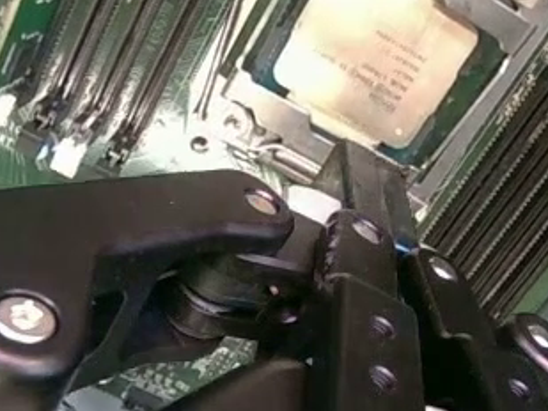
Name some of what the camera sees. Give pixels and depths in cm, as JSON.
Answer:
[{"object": "cpu", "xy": [376, 50], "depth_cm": 18.3}]

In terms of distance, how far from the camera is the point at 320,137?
195mm

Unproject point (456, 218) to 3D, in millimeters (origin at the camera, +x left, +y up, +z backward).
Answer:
(-55, -4, -209)

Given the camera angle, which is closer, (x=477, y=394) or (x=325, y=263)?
(x=477, y=394)

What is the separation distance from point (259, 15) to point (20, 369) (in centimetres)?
13.8

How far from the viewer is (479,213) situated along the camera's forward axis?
0.21 metres

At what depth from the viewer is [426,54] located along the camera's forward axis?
18.4 centimetres

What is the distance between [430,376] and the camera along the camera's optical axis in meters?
0.10

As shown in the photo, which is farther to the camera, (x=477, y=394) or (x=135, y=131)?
(x=135, y=131)

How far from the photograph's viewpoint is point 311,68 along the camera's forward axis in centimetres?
18.6

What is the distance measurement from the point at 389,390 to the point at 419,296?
0.04 meters

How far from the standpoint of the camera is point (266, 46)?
0.19 m

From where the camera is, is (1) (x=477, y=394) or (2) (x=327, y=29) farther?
(2) (x=327, y=29)

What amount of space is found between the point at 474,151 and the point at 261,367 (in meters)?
0.13

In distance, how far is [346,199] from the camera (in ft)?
0.46

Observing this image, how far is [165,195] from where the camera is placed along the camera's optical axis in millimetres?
103

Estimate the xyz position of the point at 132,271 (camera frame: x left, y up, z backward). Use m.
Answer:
(0.018, -0.009, -0.092)

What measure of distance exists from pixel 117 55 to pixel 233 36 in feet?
0.10
